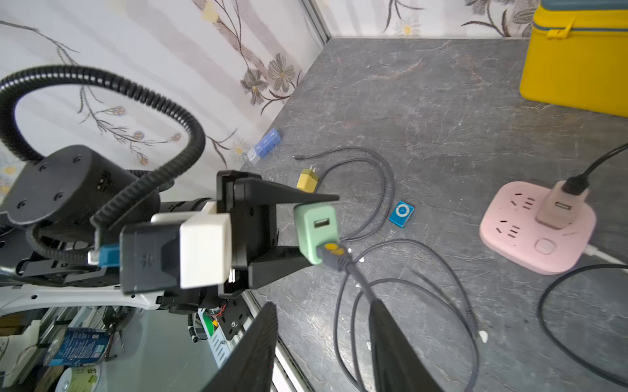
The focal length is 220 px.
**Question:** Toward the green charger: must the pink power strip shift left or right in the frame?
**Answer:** left

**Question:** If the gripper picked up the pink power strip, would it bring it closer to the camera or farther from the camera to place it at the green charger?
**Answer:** closer

